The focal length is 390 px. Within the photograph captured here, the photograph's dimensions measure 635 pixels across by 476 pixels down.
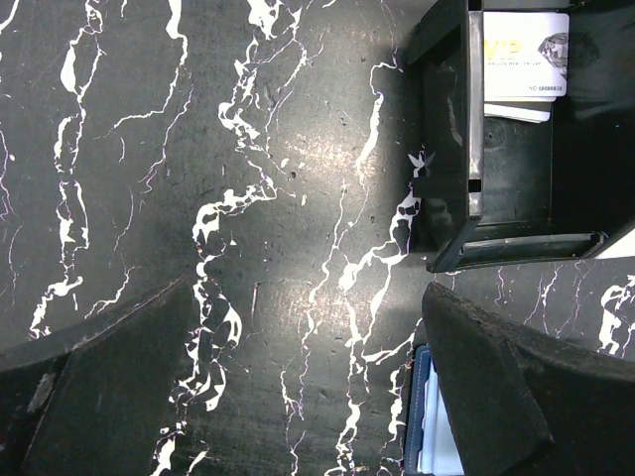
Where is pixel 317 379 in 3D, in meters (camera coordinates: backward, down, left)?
(-0.287, 0.102, -0.006)

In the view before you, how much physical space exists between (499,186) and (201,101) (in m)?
0.218

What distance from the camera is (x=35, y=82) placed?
0.241 m

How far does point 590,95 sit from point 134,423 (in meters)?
0.307

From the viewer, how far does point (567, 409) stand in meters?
0.065

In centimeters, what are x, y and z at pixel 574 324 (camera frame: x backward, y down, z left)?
(-30.7, 6.7, -21.1)

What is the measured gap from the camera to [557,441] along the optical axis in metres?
0.068

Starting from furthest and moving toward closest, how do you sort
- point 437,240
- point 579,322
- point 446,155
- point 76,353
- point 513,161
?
point 579,322
point 513,161
point 437,240
point 446,155
point 76,353

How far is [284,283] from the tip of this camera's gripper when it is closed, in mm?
128

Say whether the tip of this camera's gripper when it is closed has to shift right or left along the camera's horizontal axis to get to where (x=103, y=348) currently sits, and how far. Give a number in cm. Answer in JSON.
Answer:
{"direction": "left", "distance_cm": 4.5}

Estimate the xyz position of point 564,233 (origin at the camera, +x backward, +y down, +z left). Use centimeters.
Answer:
(-25.0, -0.5, -16.5)

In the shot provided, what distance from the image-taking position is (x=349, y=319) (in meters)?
0.284

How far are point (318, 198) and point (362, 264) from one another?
0.057m

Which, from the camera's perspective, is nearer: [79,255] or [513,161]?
[79,255]

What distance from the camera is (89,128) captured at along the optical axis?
248 millimetres

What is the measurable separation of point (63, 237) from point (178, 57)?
140 mm

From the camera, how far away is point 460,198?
20.9 cm

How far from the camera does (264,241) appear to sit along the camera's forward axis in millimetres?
270

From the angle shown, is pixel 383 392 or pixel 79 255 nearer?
pixel 79 255

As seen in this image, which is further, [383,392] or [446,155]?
[383,392]

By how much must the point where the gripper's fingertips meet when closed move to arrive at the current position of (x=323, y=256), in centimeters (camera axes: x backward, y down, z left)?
(-12.7, -0.8, -1.1)

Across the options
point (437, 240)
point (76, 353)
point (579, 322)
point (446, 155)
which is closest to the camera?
point (76, 353)

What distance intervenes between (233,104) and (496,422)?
0.233m

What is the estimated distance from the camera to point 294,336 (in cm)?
28.1

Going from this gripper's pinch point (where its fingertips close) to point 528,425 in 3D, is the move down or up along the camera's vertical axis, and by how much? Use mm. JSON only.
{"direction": "down", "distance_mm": 18}

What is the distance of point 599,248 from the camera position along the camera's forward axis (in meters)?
0.252
